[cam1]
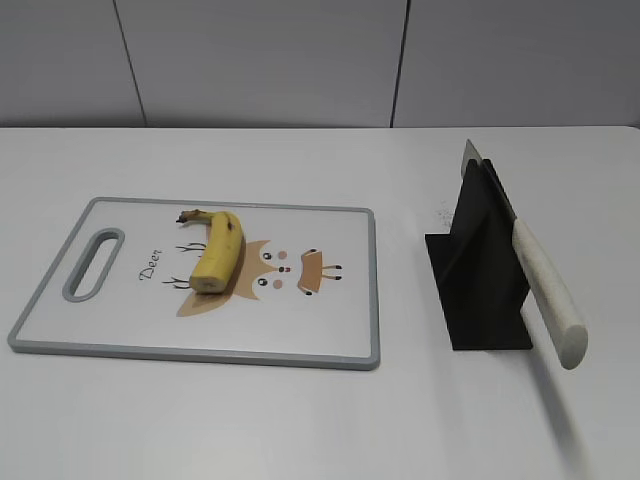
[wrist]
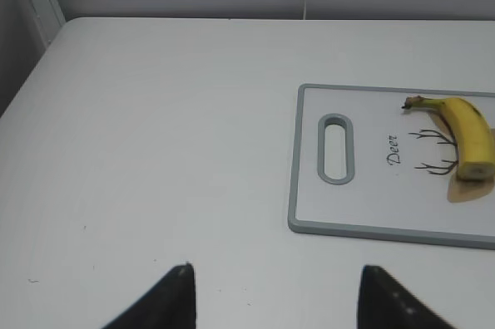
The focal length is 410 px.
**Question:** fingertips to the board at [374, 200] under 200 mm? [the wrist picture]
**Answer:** no

